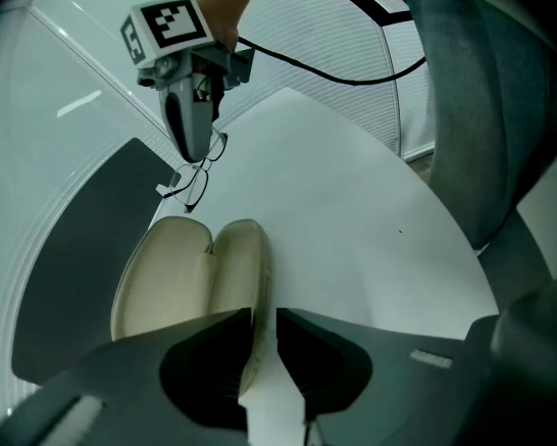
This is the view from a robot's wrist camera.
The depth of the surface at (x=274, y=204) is 21.1 cm.
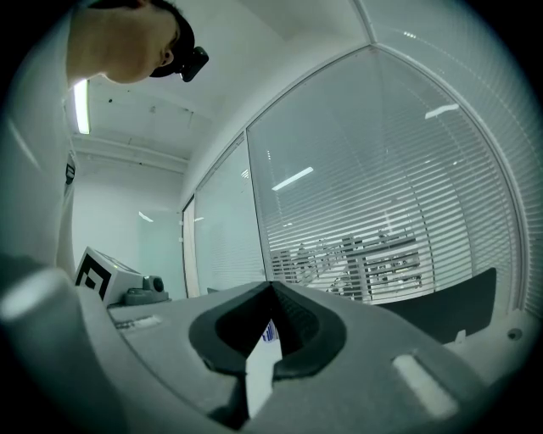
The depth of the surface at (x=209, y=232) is 128.7 cm.
